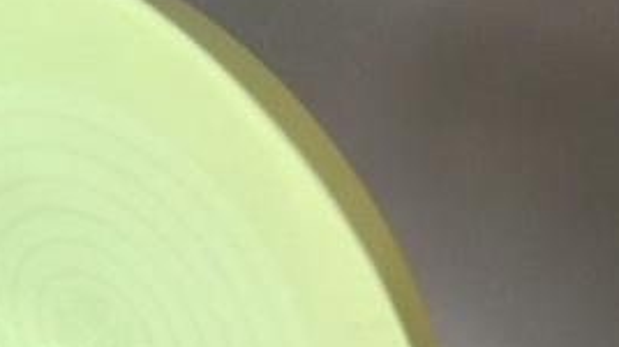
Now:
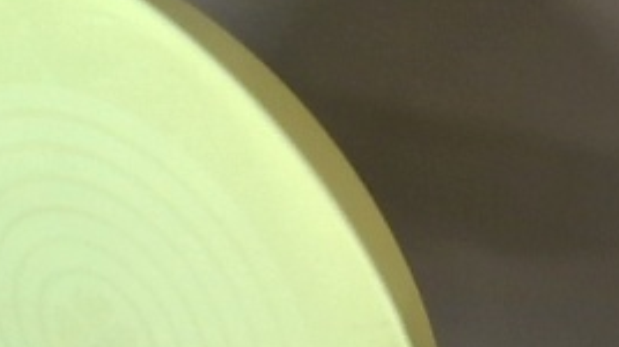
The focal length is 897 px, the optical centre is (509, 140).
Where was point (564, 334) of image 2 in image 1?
[369, 129]
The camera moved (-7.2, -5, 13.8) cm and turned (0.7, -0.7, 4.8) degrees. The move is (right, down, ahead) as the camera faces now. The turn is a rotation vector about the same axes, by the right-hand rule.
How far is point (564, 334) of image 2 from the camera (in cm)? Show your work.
Match in image 1: (369, 129)
Lens distortion: small
Corrected for the turn = (369, 129) rotated by (-0.7, 0.7, -4.8) degrees = (380, 151)
Shift in x = 380 - 564 = -184 px
Pixels from centre = 380 - 509 = -129 px
Depth = (focal length × move right - pixels from centre × move ahead) / shift = (897 × (-7.2) - (-129) × 13.8) / (-184) = (-6458.4 - (-1780.2)) / (-184) = -4678.2 / (-184) = 25.4 cm
